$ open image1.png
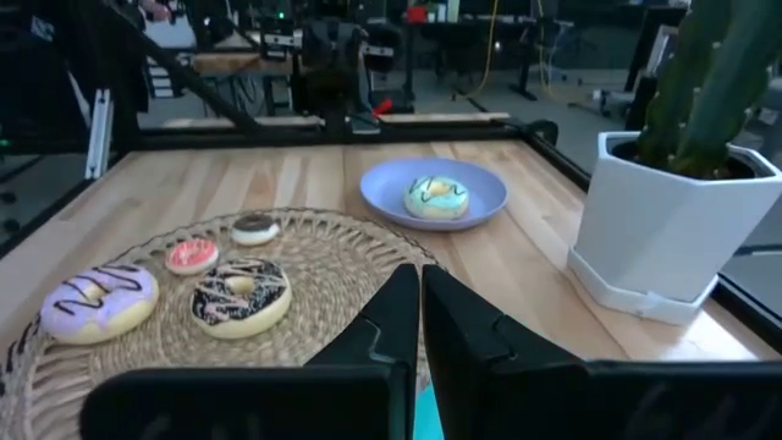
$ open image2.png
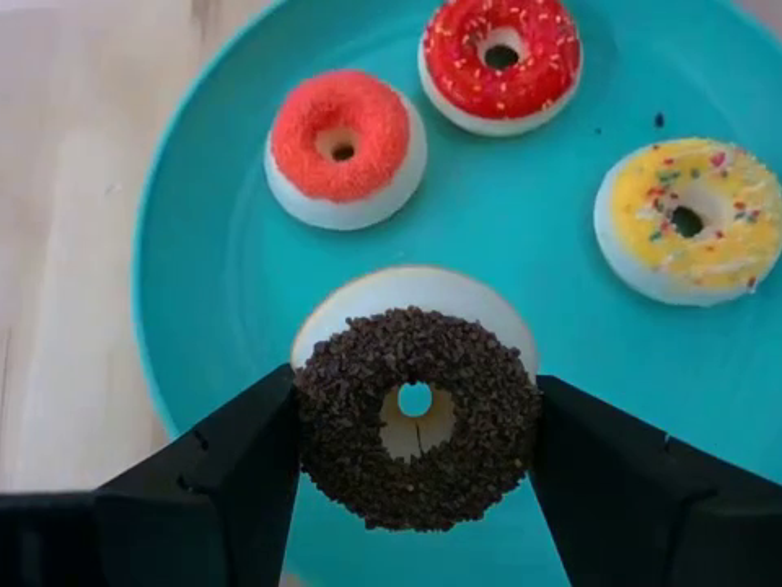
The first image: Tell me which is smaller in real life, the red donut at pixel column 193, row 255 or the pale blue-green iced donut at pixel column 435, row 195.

red donut

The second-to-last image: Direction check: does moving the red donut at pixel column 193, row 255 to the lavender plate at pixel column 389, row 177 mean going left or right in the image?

right

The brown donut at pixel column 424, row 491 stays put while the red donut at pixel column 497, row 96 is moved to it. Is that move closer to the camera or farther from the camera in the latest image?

closer

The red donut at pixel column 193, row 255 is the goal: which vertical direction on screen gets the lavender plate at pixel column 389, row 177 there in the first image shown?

down

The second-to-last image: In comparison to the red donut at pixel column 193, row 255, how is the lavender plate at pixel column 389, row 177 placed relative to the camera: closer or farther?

farther

